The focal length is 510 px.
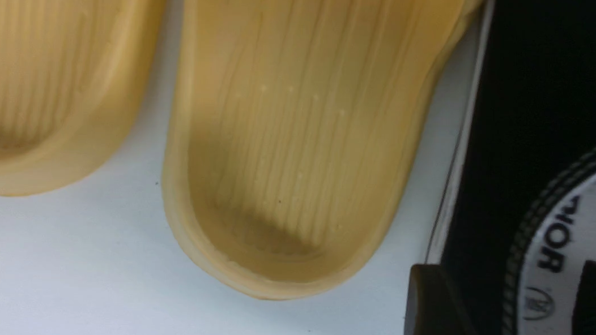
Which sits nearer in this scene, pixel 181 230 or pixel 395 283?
pixel 181 230

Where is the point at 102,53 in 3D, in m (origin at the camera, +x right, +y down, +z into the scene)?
(-0.065, -0.038, 0.175)

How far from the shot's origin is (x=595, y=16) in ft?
0.417

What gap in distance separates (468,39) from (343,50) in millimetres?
48

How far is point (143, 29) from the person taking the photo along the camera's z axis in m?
0.176

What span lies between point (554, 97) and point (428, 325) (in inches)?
3.00

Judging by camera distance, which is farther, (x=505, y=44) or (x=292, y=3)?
(x=292, y=3)

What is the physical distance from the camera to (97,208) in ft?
0.648

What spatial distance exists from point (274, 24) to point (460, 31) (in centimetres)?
6.3

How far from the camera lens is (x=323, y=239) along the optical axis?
0.581ft

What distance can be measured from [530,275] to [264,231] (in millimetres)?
91

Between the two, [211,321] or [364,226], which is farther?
[211,321]

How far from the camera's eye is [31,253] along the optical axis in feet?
0.655

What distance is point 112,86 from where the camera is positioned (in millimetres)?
169

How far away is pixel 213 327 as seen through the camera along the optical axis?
0.197m

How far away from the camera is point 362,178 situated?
0.177 m

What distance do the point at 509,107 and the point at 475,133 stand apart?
17 mm

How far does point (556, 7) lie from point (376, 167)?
0.235ft

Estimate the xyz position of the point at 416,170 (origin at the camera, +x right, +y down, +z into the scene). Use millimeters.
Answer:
(45, 1, 191)

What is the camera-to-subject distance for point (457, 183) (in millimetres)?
166

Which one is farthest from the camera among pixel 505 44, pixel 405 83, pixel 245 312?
pixel 245 312

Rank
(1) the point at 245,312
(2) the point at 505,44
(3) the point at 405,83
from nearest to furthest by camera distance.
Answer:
(2) the point at 505,44 < (3) the point at 405,83 < (1) the point at 245,312

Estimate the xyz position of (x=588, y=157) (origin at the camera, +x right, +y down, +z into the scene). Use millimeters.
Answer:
(68, -2, 119)
